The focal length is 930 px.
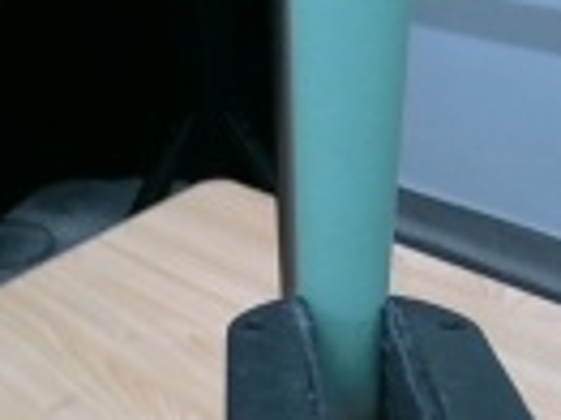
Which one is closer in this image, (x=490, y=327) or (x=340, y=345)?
(x=340, y=345)

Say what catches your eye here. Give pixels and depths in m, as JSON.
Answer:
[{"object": "handle", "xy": [353, 62], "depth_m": 0.088}]

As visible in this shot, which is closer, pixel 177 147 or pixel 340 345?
pixel 340 345

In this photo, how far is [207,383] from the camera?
0.577 meters

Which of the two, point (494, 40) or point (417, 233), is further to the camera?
point (417, 233)

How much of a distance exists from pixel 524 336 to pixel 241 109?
54.28 inches

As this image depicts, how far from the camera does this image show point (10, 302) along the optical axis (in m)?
0.671

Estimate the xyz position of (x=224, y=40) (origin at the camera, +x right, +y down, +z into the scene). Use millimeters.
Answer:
(-109, -324, 1858)

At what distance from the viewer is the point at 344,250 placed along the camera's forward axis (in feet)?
0.318

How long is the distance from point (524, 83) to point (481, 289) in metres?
1.121

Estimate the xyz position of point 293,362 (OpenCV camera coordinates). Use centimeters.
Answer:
(0.1, 1.5, 8.9)

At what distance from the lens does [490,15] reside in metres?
1.701

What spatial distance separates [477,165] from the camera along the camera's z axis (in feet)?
6.047

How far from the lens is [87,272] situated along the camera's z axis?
2.305 feet

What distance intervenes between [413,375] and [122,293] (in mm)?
598

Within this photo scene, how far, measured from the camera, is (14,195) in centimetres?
191.0

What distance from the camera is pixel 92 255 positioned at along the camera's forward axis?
0.724 m

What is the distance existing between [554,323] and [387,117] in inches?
21.99
